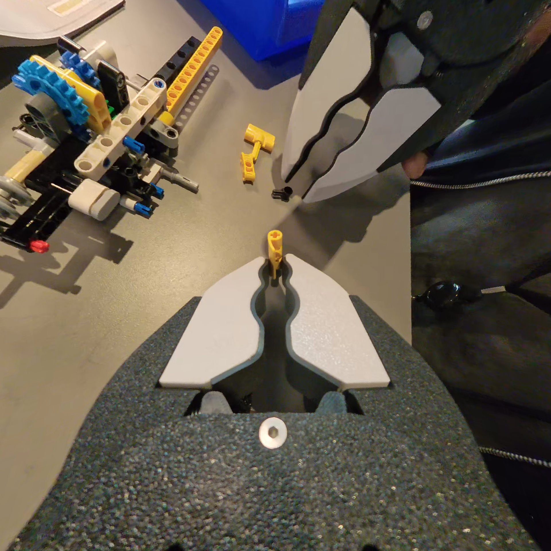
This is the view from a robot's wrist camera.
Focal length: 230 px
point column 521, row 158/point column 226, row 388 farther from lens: point column 521, row 158
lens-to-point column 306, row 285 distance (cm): 10
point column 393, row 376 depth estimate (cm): 6
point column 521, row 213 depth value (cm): 18
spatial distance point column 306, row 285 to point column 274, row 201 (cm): 10
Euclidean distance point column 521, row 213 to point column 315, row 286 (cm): 20
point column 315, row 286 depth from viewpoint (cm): 10
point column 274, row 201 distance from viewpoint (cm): 18
